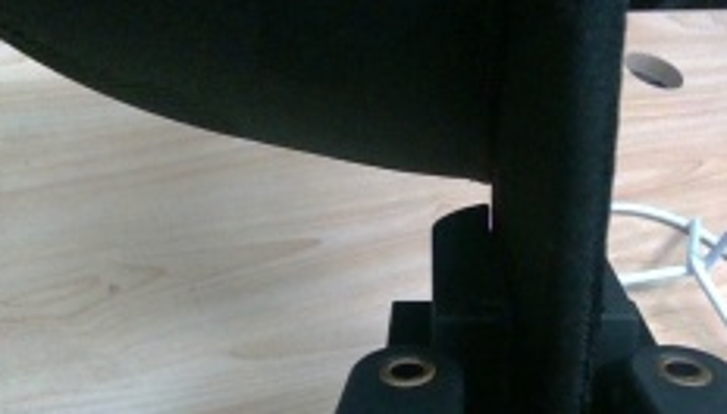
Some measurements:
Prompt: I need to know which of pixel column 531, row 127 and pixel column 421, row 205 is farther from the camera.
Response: pixel column 421, row 205

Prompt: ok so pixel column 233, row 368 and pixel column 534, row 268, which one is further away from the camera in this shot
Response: pixel column 233, row 368

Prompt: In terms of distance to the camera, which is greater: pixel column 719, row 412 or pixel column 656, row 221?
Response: pixel column 656, row 221

